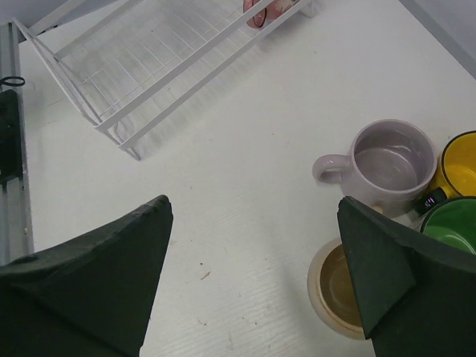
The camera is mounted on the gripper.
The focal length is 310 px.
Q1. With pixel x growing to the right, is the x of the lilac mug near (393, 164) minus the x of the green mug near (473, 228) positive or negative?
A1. negative

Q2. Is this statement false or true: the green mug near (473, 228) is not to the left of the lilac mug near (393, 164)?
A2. true

